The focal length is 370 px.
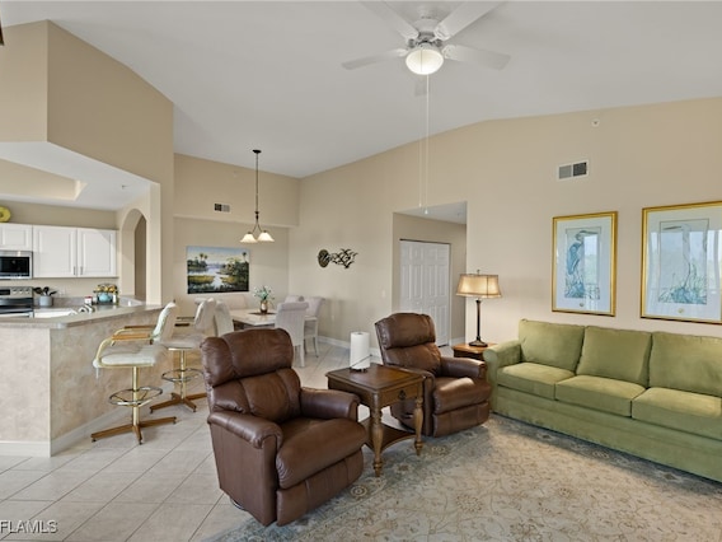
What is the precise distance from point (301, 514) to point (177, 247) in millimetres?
6149

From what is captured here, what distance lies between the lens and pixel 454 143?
5.37 metres

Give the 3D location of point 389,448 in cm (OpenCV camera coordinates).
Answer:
(25, 155, 326)

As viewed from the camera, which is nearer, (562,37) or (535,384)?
(562,37)

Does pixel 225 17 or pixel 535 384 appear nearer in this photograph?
pixel 225 17

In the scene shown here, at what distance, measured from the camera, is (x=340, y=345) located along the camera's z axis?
7.41 m

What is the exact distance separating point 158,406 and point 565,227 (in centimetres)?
502

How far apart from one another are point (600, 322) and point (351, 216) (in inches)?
177

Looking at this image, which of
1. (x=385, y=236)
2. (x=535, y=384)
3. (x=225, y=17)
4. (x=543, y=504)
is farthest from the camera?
(x=385, y=236)

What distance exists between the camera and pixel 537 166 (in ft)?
14.7

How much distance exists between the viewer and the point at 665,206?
11.6ft

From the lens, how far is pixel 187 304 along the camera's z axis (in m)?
7.26

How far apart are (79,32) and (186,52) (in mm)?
828

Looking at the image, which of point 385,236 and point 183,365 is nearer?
point 183,365

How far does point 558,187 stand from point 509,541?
3.66 m

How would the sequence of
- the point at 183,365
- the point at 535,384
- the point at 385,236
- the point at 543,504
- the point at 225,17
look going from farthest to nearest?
the point at 385,236 > the point at 183,365 > the point at 535,384 > the point at 225,17 > the point at 543,504

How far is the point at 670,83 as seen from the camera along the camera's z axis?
324cm

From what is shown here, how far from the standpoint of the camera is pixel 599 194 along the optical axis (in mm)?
3975

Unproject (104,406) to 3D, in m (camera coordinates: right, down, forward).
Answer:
(-2.52, 1.33, 3.79)

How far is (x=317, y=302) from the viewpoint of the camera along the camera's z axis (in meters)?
7.05

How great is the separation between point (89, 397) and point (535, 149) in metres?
5.44

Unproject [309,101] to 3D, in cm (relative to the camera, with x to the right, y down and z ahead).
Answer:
(-60, -201, 444)

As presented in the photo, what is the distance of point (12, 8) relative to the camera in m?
2.94
